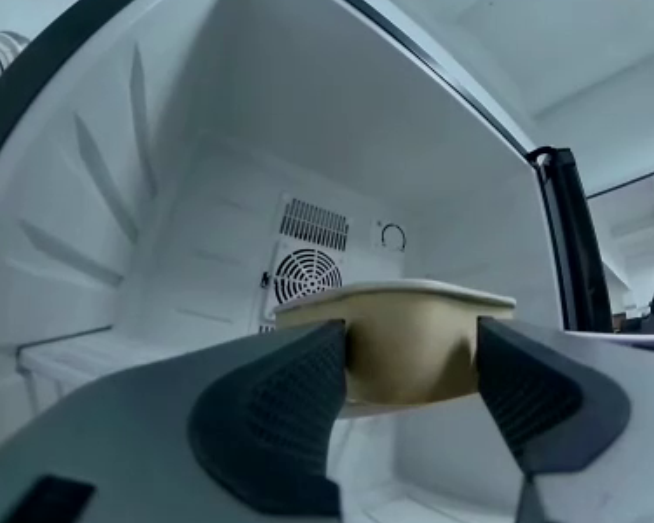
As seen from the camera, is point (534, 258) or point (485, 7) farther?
point (485, 7)

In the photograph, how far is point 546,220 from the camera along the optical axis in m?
0.229

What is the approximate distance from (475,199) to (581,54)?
272.1cm

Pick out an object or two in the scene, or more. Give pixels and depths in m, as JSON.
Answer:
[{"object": "back-wall fan vent", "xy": [306, 269], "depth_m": 0.324}]

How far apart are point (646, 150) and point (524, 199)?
2.689 m

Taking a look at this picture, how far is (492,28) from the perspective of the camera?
1292 millimetres

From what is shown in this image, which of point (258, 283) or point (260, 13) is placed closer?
point (260, 13)

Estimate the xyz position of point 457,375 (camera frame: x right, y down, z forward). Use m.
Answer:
(0.047, 0.046, 0.092)

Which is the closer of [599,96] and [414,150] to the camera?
[414,150]

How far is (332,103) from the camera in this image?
0.708 feet

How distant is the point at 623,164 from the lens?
4.125 feet

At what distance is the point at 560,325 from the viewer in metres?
0.203

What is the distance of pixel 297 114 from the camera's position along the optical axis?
0.238m

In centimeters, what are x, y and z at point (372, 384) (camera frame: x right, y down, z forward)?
(1.5, 4.7, 10.0)

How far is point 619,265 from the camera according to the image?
2.674 m

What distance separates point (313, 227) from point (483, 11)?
2354mm

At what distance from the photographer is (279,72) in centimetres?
19.2

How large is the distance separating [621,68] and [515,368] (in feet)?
10.807
